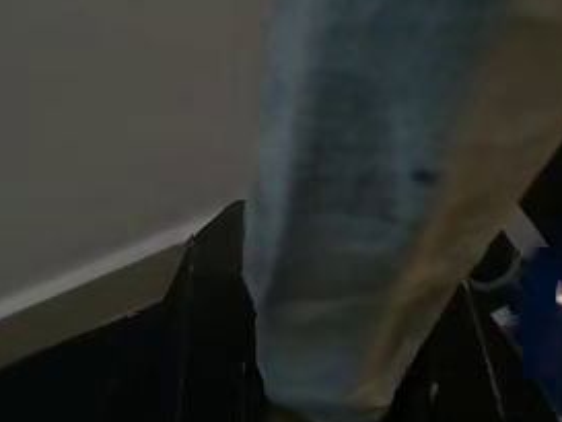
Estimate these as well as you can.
Operator: How far is the pale brush handle @ (423,48) located from the spot at pixel (295,379)? Measure in centimetres.
Robot: approximately 2.8 cm
Operator: Ranking the pale brush handle @ (423,48) and the spot at pixel (169,215) by distance from the camera, which comes out farther?
Robot: the spot at pixel (169,215)
Operator: Find the depth of the spot at pixel (126,7). Measure in centimetres.
Robot: approximately 48.1 cm
Operator: Range to the spot at pixel (270,365)? Measure in centimetres.
Robot: approximately 6.8 cm
